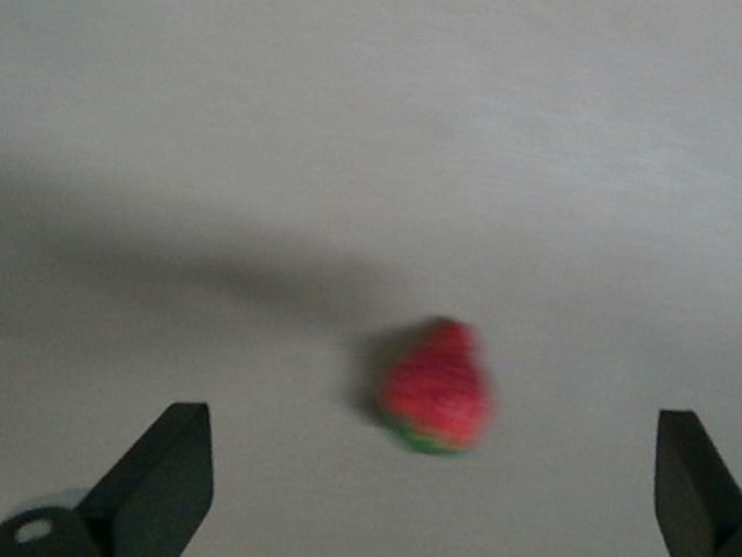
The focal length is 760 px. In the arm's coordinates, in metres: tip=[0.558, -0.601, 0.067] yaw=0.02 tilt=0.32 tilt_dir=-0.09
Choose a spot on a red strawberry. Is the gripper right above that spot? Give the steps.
Red strawberry: at (434, 401)
Going straight down, the gripper lands at: (377, 345)
Error right in the picture: about 0.013 m
Error up in the picture: about -0.012 m
Picture right, in the arm's axes = (cos(yaw), sin(yaw)) = (cos(0.02), sin(0.02)) = (1.000, 0.020)
Picture up, in the arm's axes = (-sin(yaw), cos(yaw)) = (-0.020, 1.000)
Move = error right * picture right + error up * picture up = 0.013 * (1.000, 0.020) + (-0.012) * (-0.020, 1.000) = (0.013, -0.012) m
Goal = tip + move = (0.558, -0.601) + (0.013, -0.012) = (0.571, -0.613) m
Distance to move = sqrt(0.013^2 + (-0.012)^2) = 0.018 m
Lined up (within 0.02 m)? 0.018 < 0.02, so yes
